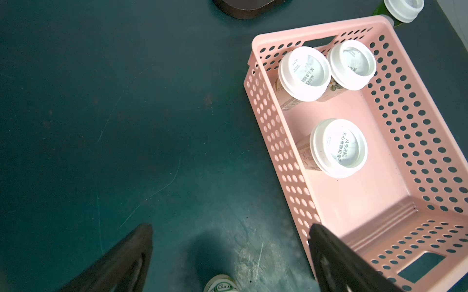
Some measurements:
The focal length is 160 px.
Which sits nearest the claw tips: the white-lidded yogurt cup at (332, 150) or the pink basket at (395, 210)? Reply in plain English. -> Nearer: the white-lidded yogurt cup
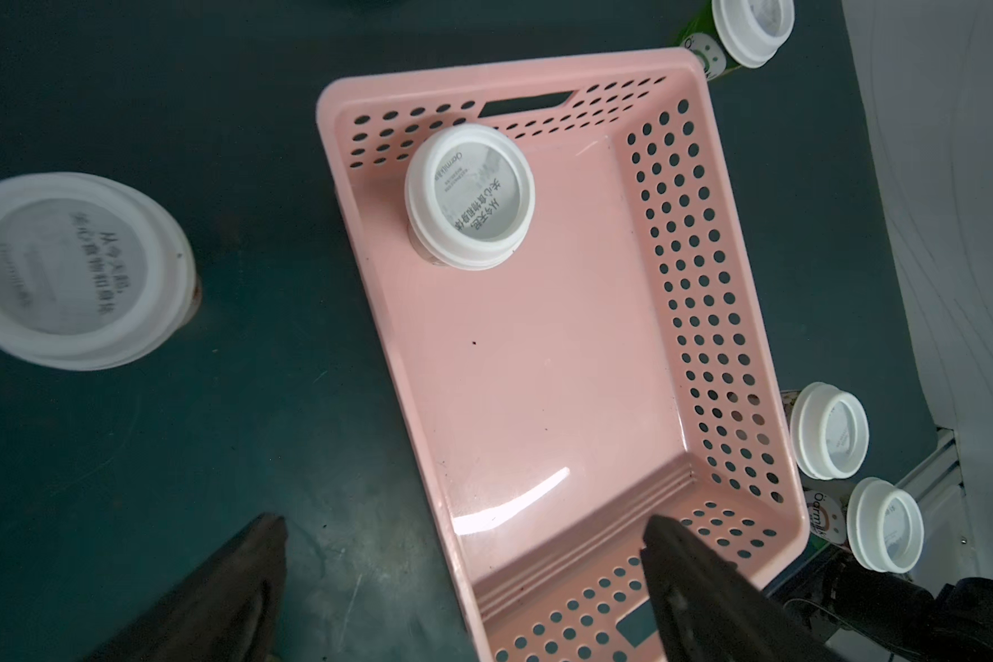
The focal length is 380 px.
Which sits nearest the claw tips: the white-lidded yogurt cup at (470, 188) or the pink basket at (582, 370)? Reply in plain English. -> Nearer: the white-lidded yogurt cup
